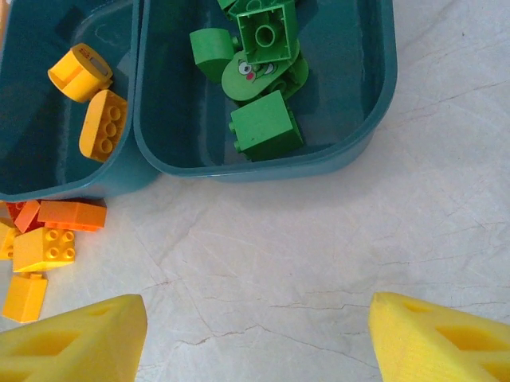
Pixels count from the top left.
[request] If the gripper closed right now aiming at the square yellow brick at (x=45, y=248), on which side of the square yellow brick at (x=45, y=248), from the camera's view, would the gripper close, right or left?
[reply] right
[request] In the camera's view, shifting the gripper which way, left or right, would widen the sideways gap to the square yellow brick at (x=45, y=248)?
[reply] right
